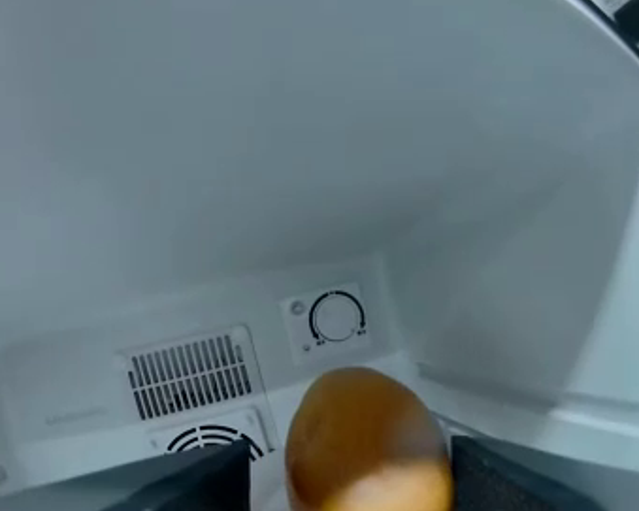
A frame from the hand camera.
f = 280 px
[request] what is distance of the vent grille at pixel x=189, y=372 to the camera
(in cm) A rough figure will do. Just the number.
[reply] 19
[request] Does the gap between the lens and the surface at x=475, y=481 exceed 4 cm? (yes/no)
[reply] Yes
[request] Please determine how far apart the round dial at pixel x=336, y=317 and the vent grille at pixel x=189, y=372 are. (in cm) A rough figure will do. Just the number.
[reply] 12
